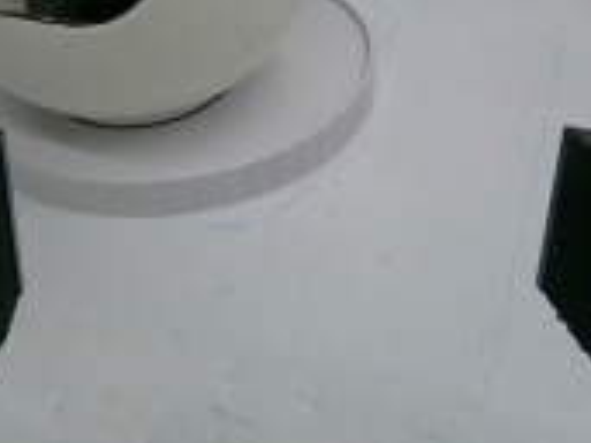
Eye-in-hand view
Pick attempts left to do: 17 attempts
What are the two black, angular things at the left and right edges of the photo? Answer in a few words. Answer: The gripper's fingers
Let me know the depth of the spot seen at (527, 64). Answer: 31.9 cm.
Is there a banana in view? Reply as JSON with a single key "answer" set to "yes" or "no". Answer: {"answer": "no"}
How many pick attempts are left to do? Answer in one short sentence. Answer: There are 17 attempts left to do.
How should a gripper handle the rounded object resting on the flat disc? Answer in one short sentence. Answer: Grip it gently by the rim and keep it level so that it doesn't tip.
